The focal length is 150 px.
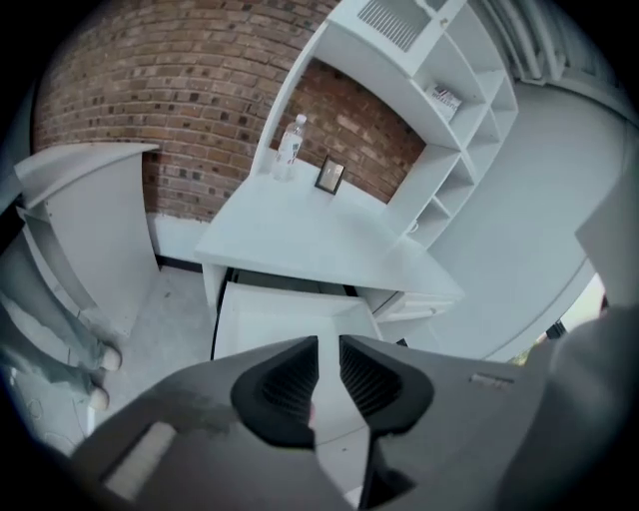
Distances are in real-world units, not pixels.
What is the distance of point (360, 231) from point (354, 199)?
1.164ft

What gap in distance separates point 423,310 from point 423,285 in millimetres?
169

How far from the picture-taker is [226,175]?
0.572 m

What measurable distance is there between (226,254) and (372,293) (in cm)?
36.1

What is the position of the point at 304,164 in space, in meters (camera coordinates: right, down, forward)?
(-0.088, -0.415, 0.576)

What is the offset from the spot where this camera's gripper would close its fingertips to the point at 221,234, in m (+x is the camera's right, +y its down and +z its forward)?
(-0.150, -0.090, 0.071)

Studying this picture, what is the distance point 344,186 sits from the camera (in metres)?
0.681

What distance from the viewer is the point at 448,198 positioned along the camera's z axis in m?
0.697

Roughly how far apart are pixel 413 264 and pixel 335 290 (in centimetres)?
28.8

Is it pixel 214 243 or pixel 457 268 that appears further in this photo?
pixel 457 268

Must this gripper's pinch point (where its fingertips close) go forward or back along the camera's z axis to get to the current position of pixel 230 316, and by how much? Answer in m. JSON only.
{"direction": "forward", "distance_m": 0.112}

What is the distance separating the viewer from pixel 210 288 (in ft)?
0.654

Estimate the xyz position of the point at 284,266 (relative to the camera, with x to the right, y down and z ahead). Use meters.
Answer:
(-0.054, 0.008, 0.195)

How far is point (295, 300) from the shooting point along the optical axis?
1.057 ft

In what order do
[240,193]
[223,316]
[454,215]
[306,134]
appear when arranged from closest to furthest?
1. [223,316]
2. [240,193]
3. [306,134]
4. [454,215]

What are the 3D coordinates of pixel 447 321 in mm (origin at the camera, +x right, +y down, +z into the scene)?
(852, 424, 831)

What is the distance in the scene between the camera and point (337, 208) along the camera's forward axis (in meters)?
0.536

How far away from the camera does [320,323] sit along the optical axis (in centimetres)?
37.0

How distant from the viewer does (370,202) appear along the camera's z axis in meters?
0.766

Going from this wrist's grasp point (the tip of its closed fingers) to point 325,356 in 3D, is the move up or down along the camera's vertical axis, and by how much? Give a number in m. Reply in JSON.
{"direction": "down", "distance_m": 0.166}

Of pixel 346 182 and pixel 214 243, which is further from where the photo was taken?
pixel 346 182

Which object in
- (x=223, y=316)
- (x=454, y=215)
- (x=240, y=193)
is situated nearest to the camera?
(x=223, y=316)

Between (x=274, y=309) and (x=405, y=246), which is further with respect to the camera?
(x=405, y=246)

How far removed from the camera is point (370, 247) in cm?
40.3

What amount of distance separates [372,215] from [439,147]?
493 millimetres

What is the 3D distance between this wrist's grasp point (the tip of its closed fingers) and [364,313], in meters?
0.293

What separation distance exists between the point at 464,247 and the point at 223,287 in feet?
4.196
